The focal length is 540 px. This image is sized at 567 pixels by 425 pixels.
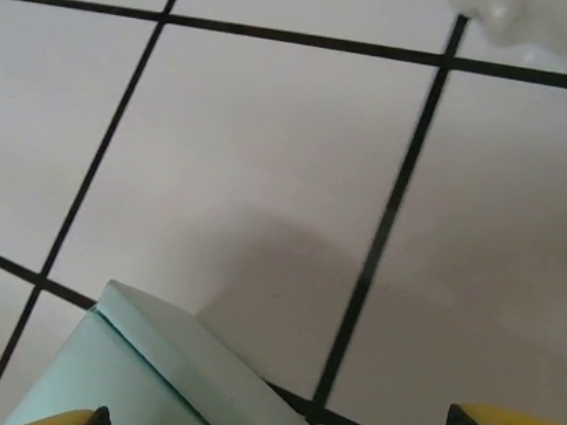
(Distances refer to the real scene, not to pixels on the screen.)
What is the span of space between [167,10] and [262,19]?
38 mm

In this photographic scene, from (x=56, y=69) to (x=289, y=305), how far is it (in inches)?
5.12

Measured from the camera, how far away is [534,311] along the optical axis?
125mm

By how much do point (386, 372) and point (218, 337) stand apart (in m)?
0.046

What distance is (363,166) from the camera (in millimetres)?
150

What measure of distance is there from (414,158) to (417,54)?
0.104 ft

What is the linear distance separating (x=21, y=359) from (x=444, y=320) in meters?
0.128

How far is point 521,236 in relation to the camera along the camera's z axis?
13.1 centimetres

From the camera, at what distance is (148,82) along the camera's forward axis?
0.605 ft

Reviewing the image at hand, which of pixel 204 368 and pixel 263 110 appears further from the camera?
pixel 263 110

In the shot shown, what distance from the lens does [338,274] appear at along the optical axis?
142 millimetres

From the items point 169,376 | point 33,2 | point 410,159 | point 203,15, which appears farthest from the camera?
point 33,2

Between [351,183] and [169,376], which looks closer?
[169,376]

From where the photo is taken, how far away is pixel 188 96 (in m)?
0.177

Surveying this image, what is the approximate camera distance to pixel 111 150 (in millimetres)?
181

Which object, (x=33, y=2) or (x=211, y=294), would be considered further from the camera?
(x=33, y=2)

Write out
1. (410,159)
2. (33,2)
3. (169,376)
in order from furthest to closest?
(33,2)
(410,159)
(169,376)

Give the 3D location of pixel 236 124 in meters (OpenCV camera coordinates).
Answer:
(-0.015, -0.027, 0.168)

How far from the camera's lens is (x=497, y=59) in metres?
0.147

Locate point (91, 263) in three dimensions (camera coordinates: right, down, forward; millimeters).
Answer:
(-61, 16, 169)

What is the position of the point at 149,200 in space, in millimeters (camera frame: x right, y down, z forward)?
(-42, -4, 169)

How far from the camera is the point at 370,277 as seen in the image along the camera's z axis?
13.9 centimetres
